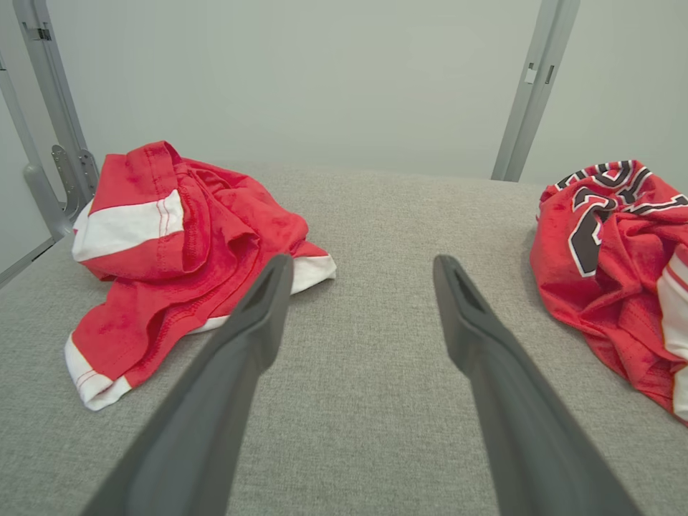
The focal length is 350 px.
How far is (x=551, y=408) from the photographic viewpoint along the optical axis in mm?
63

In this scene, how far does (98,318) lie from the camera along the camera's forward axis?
222mm

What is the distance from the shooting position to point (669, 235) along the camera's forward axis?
22.0cm

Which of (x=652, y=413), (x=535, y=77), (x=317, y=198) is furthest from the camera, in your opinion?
(x=535, y=77)

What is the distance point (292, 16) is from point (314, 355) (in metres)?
0.579

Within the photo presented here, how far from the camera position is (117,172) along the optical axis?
0.924 feet

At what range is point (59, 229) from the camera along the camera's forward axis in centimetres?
71.8

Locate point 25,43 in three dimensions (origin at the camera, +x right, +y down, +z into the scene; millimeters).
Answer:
(-574, -386, 596)

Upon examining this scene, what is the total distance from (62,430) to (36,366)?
2.00 inches

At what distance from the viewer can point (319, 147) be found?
0.709 meters

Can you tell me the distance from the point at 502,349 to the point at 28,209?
0.865 meters

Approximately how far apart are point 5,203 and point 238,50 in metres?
0.496

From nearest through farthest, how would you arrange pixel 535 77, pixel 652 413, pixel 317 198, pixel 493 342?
pixel 493 342
pixel 652 413
pixel 317 198
pixel 535 77

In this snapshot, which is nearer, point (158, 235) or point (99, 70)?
point (158, 235)

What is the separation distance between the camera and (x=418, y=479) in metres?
0.175

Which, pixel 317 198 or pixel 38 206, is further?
pixel 38 206

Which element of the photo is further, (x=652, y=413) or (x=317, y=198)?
(x=317, y=198)

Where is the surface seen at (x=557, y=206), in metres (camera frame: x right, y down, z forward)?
(0.167, -0.040, 0.266)

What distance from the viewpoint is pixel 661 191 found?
24.0cm

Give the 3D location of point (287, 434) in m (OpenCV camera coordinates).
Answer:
(-0.030, 0.093, 0.187)

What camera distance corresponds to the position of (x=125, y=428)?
184 mm

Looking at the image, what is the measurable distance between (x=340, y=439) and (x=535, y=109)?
711mm

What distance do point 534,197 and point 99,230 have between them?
438mm
